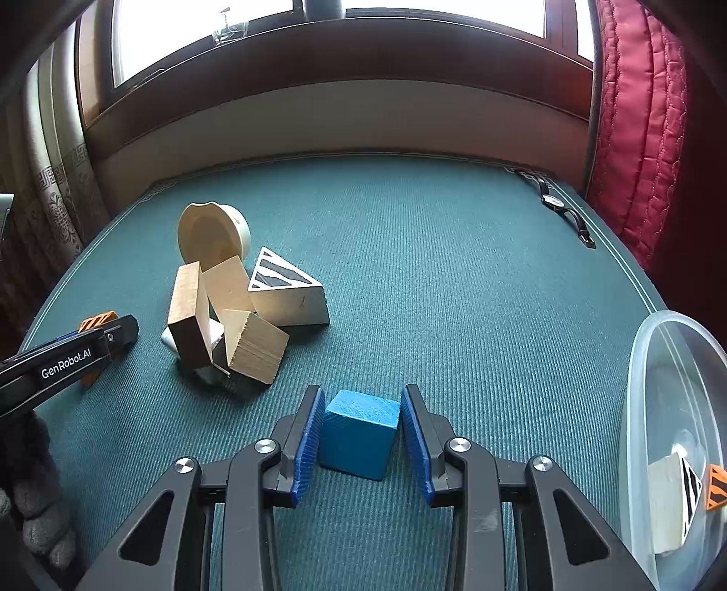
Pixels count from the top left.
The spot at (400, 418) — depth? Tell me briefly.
The spot at (400, 418) sits 4.8 in from the camera.
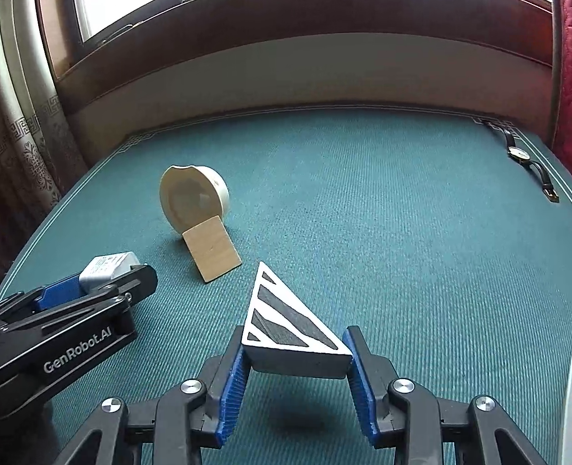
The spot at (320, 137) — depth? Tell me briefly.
The spot at (320, 137) sits 12.9 in from the camera.
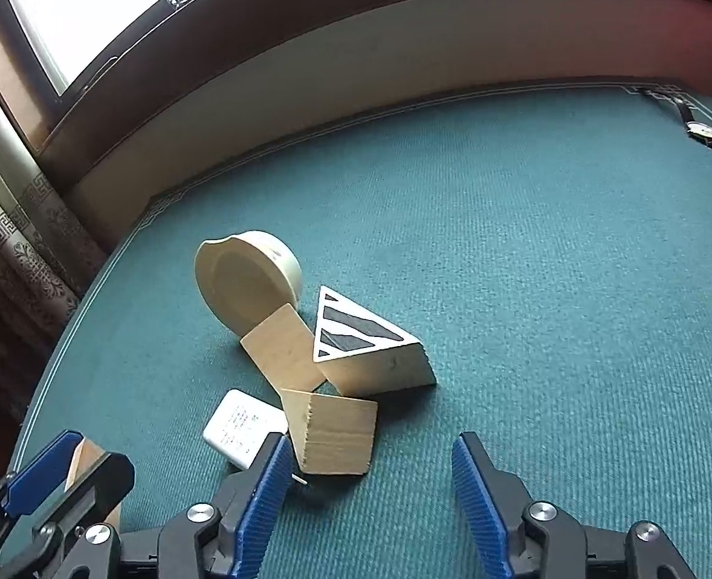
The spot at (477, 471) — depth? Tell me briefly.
The spot at (477, 471) sits 3.5 in from the camera.
